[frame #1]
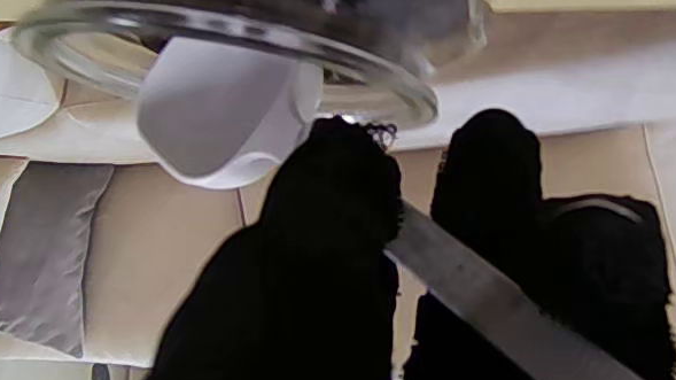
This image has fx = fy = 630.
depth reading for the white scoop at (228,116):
0.133 m.
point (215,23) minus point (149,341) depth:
-0.537 m.
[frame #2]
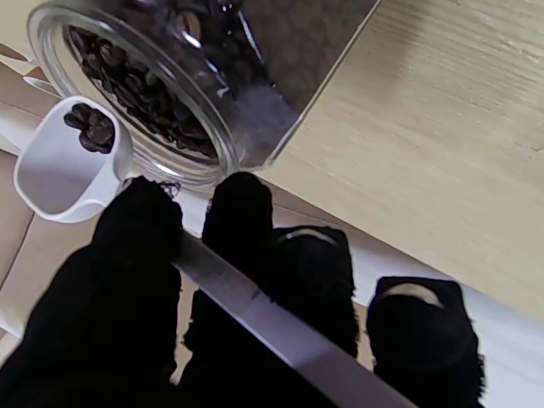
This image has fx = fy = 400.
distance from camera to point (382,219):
0.407 m.
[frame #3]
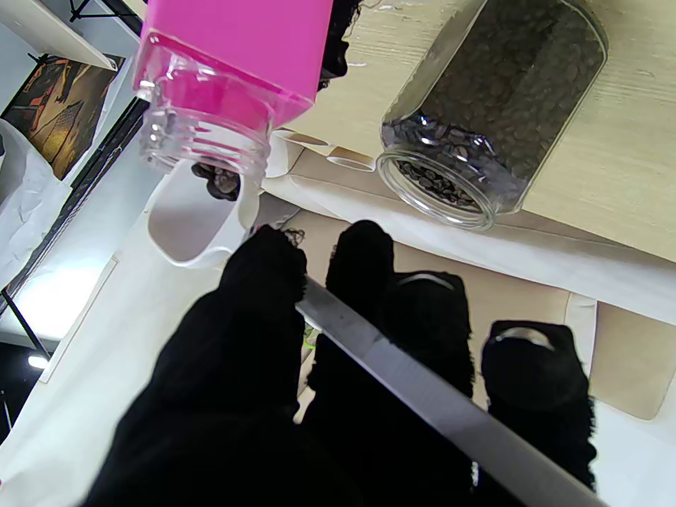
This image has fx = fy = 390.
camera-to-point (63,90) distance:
1.958 m.
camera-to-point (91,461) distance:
0.813 m.
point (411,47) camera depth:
0.379 m.
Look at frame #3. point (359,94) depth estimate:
0.525 m.
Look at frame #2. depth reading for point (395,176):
0.343 m.
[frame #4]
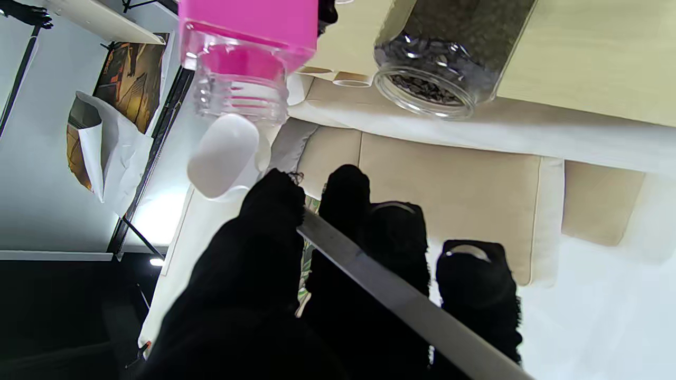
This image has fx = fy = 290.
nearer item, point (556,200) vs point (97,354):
Point (556,200).
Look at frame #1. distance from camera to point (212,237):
0.641 m.
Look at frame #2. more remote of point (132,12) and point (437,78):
Point (437,78).
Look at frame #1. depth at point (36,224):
0.749 m.
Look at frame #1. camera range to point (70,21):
0.133 m.
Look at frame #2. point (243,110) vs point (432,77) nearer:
Point (243,110).
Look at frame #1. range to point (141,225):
0.683 m.
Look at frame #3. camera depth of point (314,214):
0.829 m.
